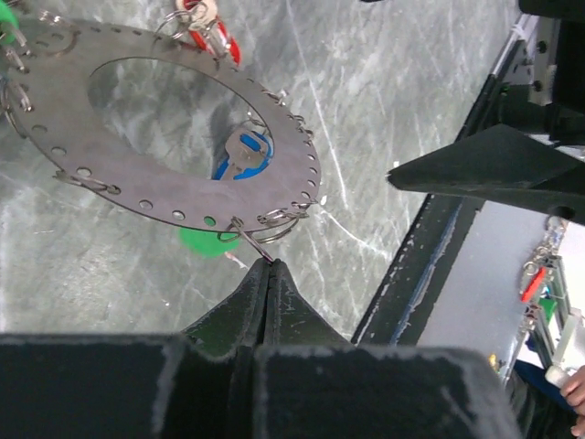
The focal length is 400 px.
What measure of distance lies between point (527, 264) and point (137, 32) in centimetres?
78.2

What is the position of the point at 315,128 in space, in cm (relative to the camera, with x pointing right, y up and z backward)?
(1.9, 7.2, -31.4)

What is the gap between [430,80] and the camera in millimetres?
412

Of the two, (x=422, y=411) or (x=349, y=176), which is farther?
(x=349, y=176)

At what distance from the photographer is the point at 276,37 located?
0.273 meters

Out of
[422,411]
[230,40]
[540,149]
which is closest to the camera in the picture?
[422,411]

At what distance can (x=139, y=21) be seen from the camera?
211mm

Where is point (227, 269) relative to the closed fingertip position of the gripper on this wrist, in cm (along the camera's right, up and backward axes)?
(-3.9, -1.7, -13.1)

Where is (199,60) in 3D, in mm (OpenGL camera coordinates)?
(-51, 88, -218)

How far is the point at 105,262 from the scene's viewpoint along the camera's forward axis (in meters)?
0.222

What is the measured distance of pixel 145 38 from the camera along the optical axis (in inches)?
7.95

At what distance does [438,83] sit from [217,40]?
0.920 feet

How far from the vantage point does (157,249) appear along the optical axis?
0.242 m

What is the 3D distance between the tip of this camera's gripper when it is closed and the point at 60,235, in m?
0.126

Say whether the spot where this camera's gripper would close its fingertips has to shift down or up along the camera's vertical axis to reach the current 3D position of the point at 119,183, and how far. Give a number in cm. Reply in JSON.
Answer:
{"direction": "up", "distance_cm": 3.1}

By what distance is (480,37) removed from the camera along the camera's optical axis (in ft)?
1.537

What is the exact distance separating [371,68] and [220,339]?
0.323 metres

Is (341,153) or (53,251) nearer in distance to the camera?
(53,251)

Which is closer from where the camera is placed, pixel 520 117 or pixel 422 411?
pixel 422 411

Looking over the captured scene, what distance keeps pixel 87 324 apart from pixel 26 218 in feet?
0.224

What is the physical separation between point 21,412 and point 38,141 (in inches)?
5.01

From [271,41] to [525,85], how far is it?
39.8 centimetres

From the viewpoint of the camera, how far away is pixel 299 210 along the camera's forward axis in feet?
0.566

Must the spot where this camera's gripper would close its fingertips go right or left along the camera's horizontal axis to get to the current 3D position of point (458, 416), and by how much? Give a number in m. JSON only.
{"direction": "right", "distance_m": 0.020}

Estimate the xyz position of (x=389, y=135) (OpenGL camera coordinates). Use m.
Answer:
(0.094, 0.081, -0.382)

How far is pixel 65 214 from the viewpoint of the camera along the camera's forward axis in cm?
20.3

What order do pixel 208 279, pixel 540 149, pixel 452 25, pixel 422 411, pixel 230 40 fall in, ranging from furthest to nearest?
pixel 452 25 → pixel 208 279 → pixel 230 40 → pixel 540 149 → pixel 422 411
